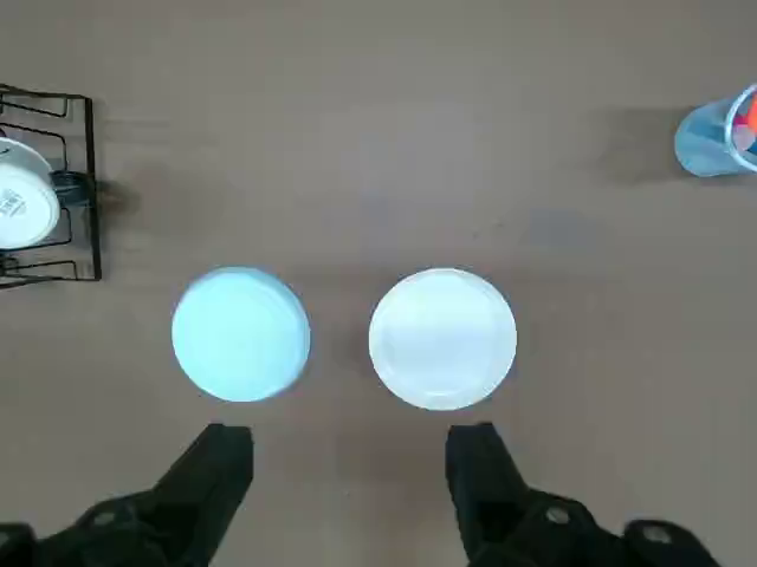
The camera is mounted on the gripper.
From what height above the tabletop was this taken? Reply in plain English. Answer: The camera is 575 mm above the tabletop.
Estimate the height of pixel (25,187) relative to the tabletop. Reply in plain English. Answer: Pixel (25,187) is 139 mm above the tabletop.
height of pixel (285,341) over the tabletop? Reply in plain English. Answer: Pixel (285,341) is 21 mm above the tabletop.
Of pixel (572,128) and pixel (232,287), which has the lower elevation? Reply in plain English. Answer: Of pixel (572,128) and pixel (232,287), pixel (572,128) is lower.
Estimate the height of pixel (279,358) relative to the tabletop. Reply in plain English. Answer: Measured up from the tabletop, pixel (279,358) is at 21 mm.
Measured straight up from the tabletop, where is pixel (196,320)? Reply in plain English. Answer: Measured up from the tabletop, pixel (196,320) is at 32 mm.
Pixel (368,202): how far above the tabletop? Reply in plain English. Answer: Relative to the tabletop, the height of pixel (368,202) is 0 mm.
